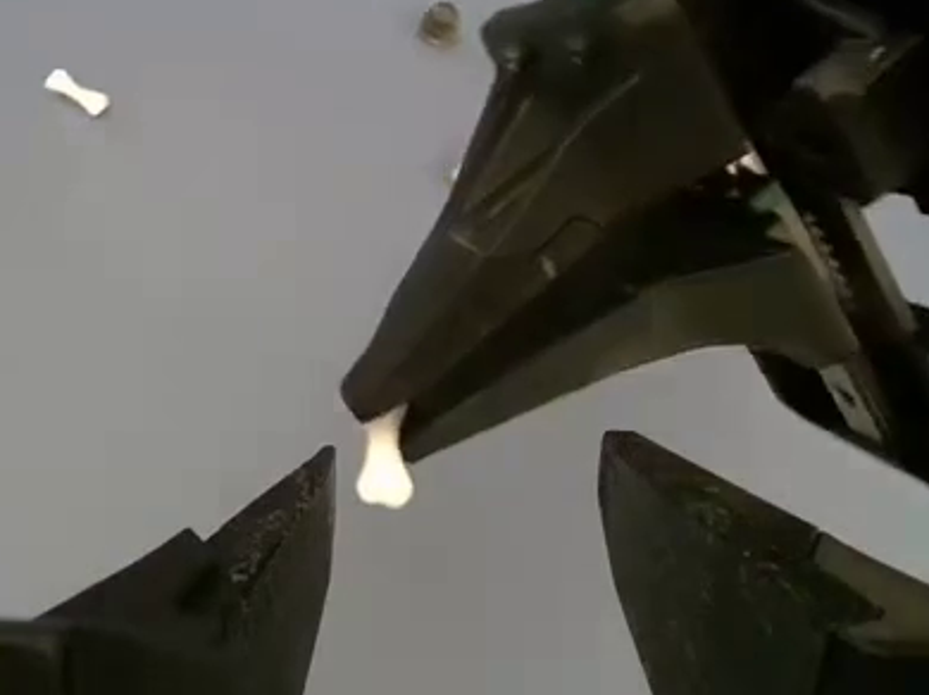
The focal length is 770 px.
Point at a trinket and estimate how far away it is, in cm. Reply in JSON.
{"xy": [384, 470], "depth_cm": 13.3}
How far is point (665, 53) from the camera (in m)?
0.110
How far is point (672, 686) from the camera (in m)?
0.083
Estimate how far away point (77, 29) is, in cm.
32.9
